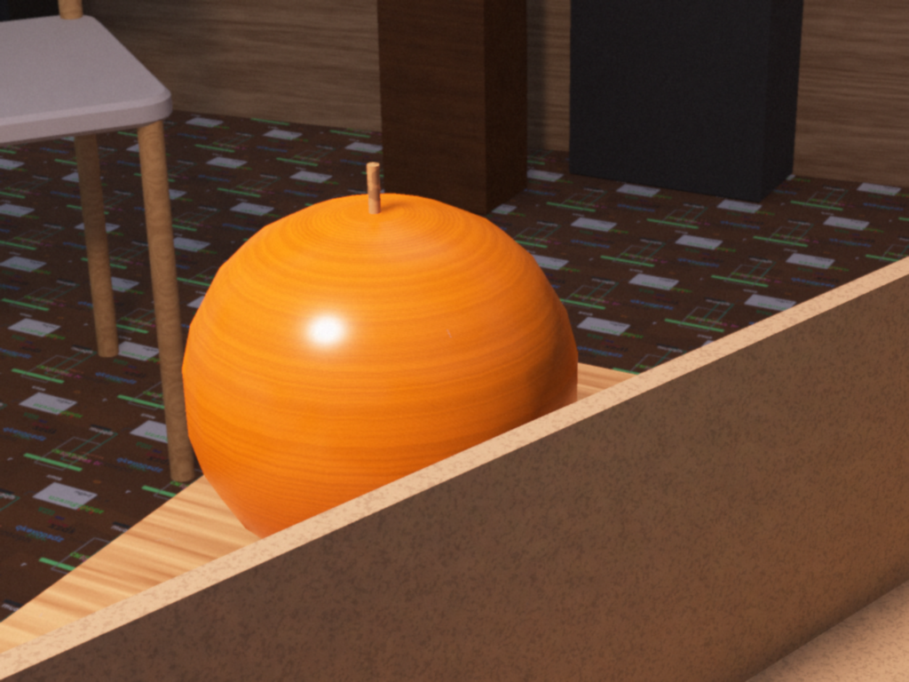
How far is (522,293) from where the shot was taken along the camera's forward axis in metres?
0.353

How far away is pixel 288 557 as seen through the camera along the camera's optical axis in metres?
0.244

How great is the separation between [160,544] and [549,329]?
104 millimetres

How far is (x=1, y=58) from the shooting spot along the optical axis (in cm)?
201.5

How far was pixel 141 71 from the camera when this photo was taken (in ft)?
6.403

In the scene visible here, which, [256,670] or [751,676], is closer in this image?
[256,670]

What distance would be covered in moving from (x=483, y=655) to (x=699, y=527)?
52mm

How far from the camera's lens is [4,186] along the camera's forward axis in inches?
118.54

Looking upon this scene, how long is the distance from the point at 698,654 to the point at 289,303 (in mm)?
102

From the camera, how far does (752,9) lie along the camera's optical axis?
107.81 inches

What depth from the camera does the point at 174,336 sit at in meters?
1.970

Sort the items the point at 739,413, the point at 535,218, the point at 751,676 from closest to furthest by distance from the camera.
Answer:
the point at 739,413 → the point at 751,676 → the point at 535,218

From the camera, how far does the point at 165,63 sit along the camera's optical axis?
132.53 inches

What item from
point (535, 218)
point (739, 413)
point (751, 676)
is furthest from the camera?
point (535, 218)

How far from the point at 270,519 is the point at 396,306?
0.051m

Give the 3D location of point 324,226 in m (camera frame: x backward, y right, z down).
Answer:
(-0.356, -0.026, -0.023)

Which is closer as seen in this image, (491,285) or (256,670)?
(256,670)

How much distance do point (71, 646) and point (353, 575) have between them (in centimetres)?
4.6

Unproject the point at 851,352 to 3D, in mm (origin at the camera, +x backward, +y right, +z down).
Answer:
(-326, 74, 2)

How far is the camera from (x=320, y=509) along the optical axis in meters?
0.343

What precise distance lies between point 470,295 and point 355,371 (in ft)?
0.092

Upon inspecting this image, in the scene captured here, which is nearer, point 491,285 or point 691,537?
point 691,537

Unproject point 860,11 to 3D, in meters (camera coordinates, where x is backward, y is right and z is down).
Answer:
(-2.834, 0.654, -0.530)
